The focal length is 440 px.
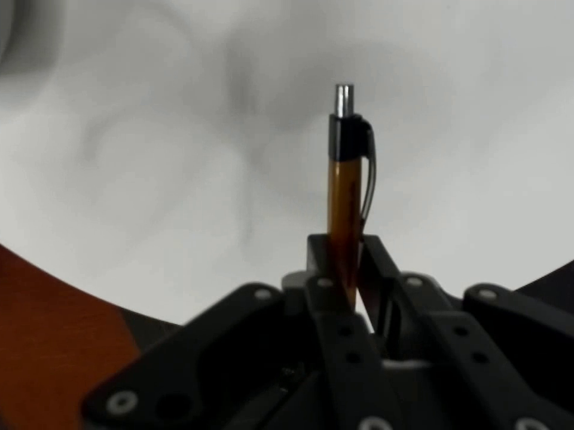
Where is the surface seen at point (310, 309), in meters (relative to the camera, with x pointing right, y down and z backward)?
(0.006, 0.024, -0.114)

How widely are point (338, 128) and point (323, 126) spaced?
0.146 metres

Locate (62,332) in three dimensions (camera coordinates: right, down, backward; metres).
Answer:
(-0.691, 0.363, -1.312)

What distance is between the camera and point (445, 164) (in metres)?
0.298

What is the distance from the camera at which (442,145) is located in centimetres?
29.1

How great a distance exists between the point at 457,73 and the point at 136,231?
0.781 ft

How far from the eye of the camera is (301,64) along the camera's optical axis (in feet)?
0.862

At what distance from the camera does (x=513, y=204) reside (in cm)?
31.4

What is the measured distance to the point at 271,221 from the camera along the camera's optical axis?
316 millimetres

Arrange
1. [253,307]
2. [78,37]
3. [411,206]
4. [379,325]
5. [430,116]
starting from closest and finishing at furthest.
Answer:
[253,307]
[379,325]
[78,37]
[430,116]
[411,206]

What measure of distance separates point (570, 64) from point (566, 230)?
11.9cm

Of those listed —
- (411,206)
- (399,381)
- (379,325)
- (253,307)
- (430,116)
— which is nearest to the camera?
(399,381)

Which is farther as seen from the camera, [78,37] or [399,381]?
[78,37]

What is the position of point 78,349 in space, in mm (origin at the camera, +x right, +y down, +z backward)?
(-659, 423, -1346)

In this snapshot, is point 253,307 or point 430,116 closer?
point 253,307

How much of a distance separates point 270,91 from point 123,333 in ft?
4.065

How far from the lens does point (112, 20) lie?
24.6 cm

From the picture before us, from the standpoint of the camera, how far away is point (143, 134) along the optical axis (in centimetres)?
28.0

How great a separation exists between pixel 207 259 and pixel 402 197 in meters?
0.149

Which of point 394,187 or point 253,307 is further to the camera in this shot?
point 394,187

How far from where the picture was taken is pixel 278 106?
0.275m

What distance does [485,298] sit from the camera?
121 mm

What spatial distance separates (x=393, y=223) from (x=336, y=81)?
0.111 meters
